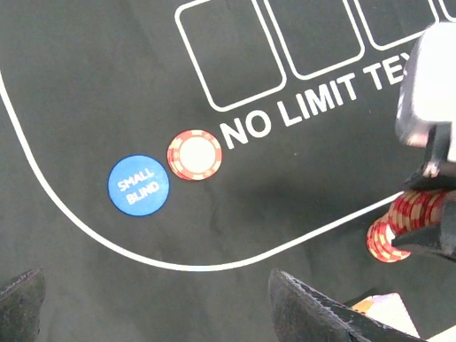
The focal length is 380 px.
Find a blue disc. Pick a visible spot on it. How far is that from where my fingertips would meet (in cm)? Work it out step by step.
Where the fingertips would meet: at (156, 278), depth ≈ 14.8 cm
Blue disc: at (138, 177), depth ≈ 30.4 cm
Ahead = object depth - fingertip depth = 30.4 - 14.8 = 15.6 cm
Right of the fingertips ≈ -2.3 cm
Down from the fingertips ≈ -5.5 cm
Total distance = √(ahead² + right² + down²) = √(15.6² + (-2.3)² + (-5.5)²) = 16.7 cm
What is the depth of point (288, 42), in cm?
32.5
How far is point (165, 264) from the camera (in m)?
0.310
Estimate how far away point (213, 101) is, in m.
0.316
